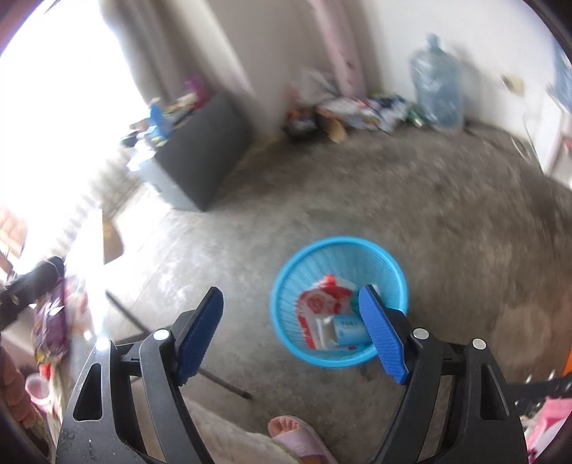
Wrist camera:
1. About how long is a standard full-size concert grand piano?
A concert grand piano is about 2.7 metres long.
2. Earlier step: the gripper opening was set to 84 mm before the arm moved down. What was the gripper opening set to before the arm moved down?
The gripper opening was set to 84 mm.
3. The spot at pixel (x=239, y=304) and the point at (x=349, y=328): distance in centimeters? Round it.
Approximately 38 cm
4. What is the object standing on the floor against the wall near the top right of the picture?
It is a large, clear bluish plastic water jug.
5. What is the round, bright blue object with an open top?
A plastic basin
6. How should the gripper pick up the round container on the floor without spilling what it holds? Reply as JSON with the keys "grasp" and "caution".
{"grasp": "pinch the rim from above with one finger inside and one outside", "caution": "lift slowly and keep it level so the contents stay in"}
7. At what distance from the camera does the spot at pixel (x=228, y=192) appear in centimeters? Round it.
Approximately 107 cm
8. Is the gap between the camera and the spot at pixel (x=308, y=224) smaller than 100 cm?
Yes
